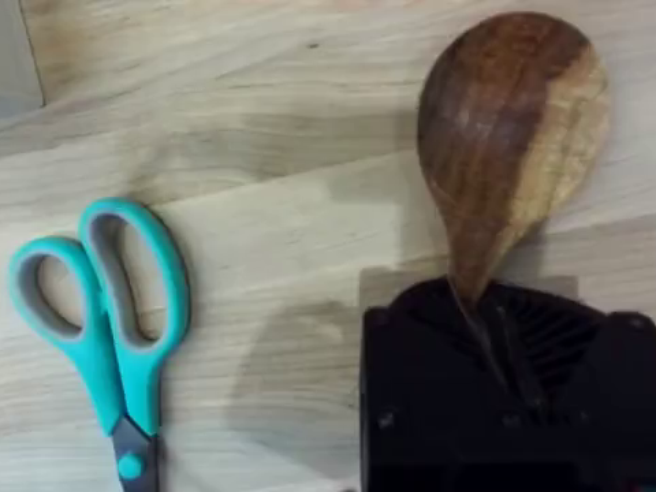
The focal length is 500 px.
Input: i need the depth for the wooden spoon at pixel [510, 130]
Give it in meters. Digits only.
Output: 0.170
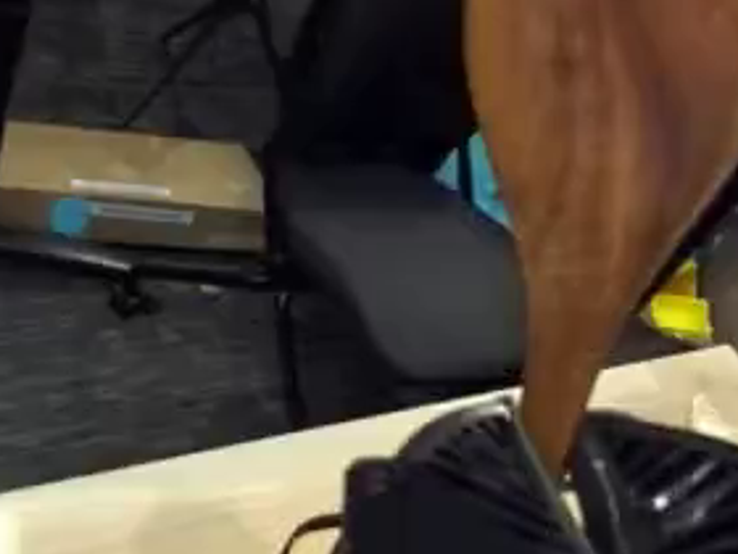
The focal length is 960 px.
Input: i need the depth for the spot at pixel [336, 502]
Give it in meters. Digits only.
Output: 0.524
